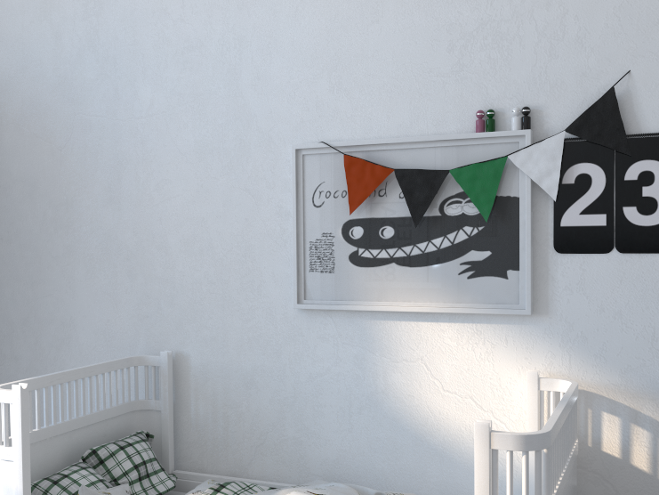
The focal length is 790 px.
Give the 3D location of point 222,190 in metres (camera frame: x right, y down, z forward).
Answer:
(-0.34, -0.18, 2.50)

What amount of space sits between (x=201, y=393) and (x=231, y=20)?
1.19 m

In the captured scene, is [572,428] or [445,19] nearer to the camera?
[572,428]

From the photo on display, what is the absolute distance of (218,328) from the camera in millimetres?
2511

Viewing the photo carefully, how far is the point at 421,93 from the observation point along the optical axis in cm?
224

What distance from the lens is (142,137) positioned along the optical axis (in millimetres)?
2615

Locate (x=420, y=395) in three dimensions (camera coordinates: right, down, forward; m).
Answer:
(0.26, 0.42, 2.25)

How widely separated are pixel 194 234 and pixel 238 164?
0.27 meters

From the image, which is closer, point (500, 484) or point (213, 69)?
point (500, 484)

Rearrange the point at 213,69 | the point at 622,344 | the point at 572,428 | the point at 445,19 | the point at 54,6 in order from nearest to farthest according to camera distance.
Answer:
the point at 572,428 < the point at 622,344 < the point at 445,19 < the point at 213,69 < the point at 54,6

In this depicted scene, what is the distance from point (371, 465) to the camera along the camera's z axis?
2.31 meters

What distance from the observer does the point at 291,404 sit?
2.41m

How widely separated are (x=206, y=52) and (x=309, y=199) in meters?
0.60

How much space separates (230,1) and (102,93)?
1.83 feet

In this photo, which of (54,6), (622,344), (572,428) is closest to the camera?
(572,428)

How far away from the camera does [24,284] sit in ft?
9.26

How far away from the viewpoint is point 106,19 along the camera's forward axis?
267cm

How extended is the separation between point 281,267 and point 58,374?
72 cm

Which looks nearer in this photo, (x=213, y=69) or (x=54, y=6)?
(x=213, y=69)

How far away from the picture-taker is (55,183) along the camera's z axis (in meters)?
2.76

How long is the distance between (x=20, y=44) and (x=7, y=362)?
1.14 metres

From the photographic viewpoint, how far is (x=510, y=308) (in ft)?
6.98

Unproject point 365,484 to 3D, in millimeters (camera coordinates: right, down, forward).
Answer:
(105, 703, 2322)
